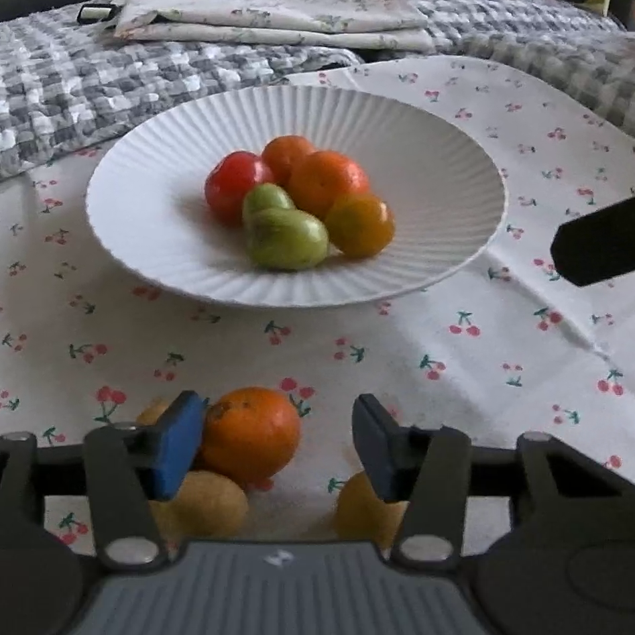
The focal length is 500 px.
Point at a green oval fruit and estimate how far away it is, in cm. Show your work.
Pixel: (286, 239)
Opposite edges: (247, 239), (328, 239)
Size in pixels = 328 - 247 = 81 px
Physical size ~ 3.4 cm
Distance = focal length * physical size / size in pixels = 500 * 3.4 / 81 = 21.0 cm
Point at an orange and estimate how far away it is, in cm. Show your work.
Pixel: (324, 176)
Opposite edges: (293, 200), (354, 161)
Size in pixels = sqrt((354 - 293)**2 + (200 - 161)**2) = 72 px
Physical size ~ 3.6 cm
Distance = focal length * physical size / size in pixels = 500 * 3.6 / 72 = 25.0 cm
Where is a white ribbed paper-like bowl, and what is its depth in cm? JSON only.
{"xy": [439, 182], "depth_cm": 25.6}
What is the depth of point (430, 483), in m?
0.078
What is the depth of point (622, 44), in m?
0.368
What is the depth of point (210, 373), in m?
0.201
